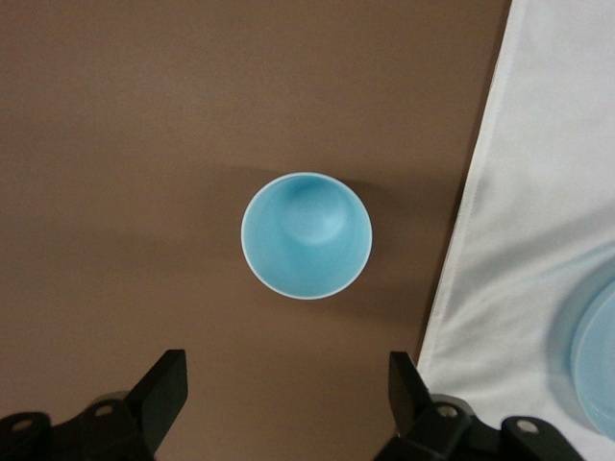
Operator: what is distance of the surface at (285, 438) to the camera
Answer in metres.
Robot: ~0.350 m
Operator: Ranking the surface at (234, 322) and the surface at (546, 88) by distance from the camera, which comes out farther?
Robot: The surface at (234, 322)
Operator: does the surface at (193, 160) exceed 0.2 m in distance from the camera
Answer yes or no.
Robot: Yes
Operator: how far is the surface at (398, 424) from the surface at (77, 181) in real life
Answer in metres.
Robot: ~0.300 m
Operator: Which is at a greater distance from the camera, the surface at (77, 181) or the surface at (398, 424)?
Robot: The surface at (77, 181)
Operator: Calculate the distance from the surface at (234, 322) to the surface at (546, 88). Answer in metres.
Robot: ~0.306 m
